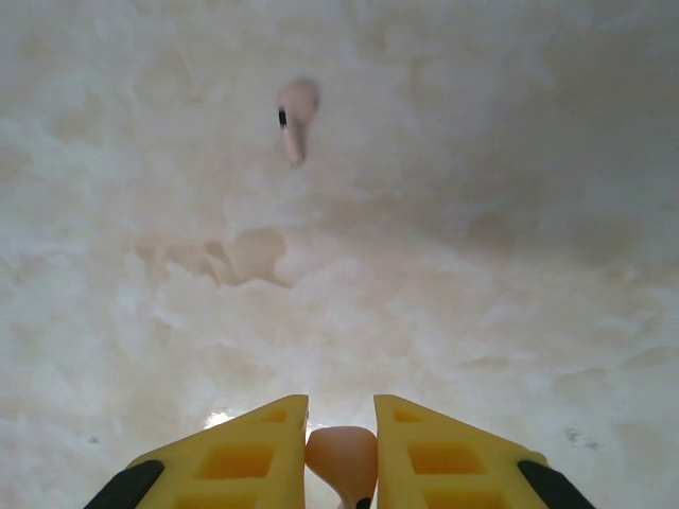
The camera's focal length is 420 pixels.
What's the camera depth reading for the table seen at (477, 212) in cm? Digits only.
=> 17.2
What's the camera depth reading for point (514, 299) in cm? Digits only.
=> 17.1
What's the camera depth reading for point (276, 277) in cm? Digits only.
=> 19.0
